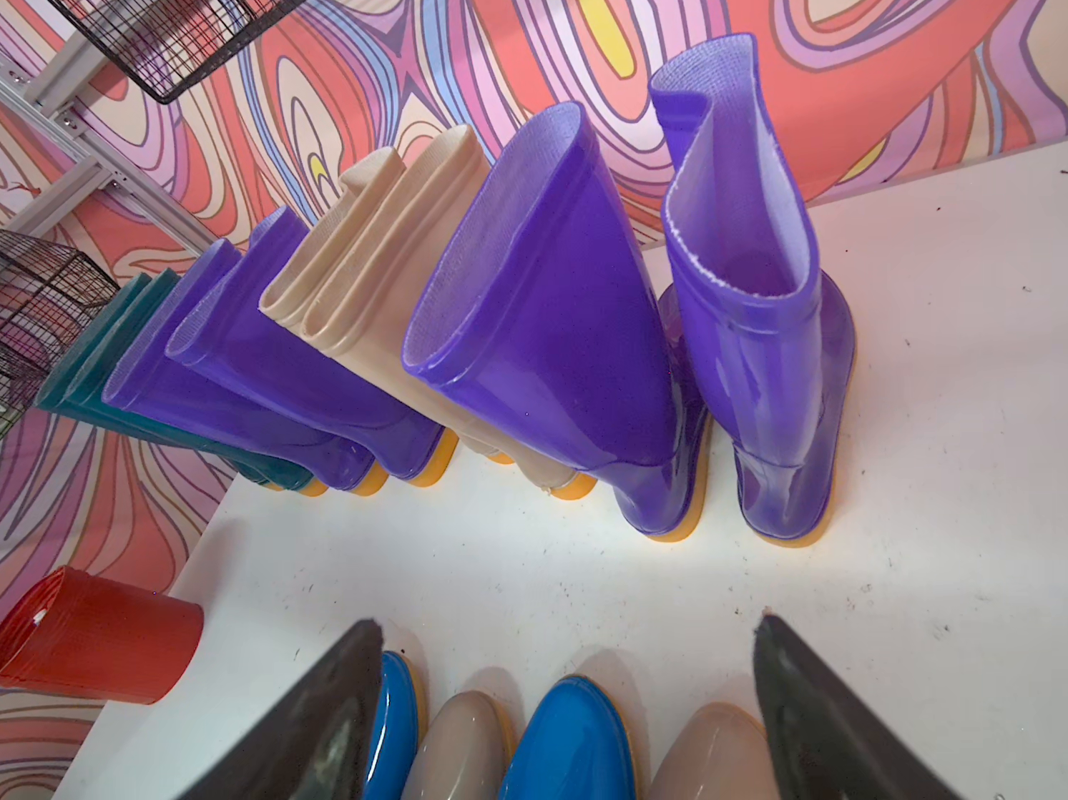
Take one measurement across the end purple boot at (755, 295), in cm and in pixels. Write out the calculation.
Actual size: about 26.3 cm
Endpoints: (672, 58), (827, 501)
Size in the image = sqrt((827 - 672)^2 + (501 - 58)^2) = 469 px
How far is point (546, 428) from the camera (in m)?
0.24
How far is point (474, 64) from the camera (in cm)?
51.9
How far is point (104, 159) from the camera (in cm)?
69.6
